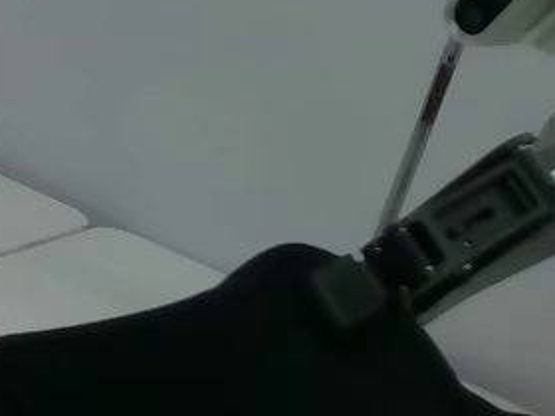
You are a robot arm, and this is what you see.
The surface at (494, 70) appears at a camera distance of 33.4 in.
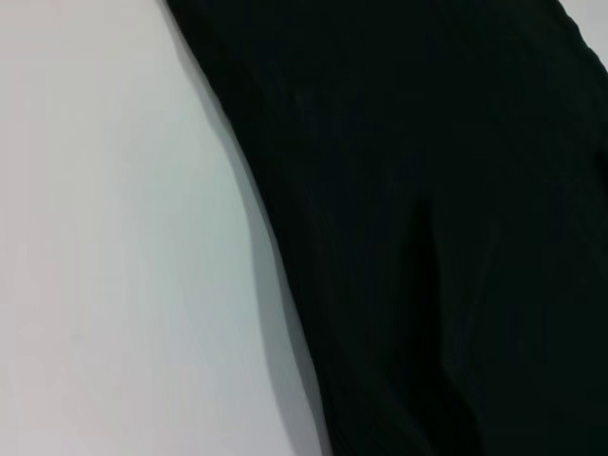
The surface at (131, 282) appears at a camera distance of 8.2 in.
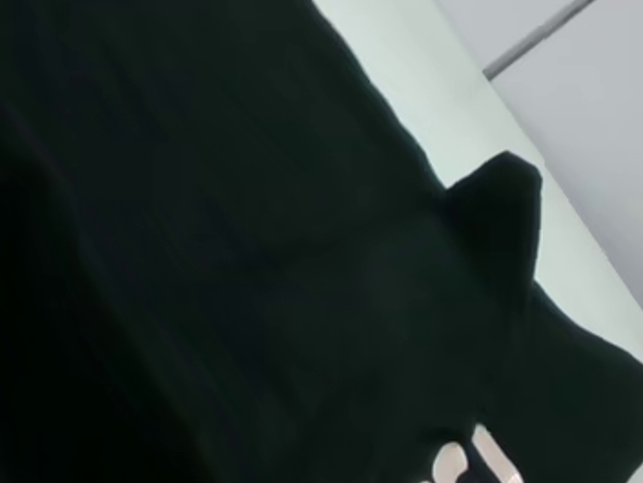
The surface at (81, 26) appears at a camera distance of 16.8 in.
